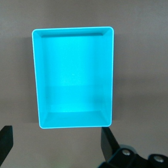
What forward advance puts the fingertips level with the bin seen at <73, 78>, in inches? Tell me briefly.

Approximately 15.9 inches.

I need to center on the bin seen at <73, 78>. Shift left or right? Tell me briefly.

Right.

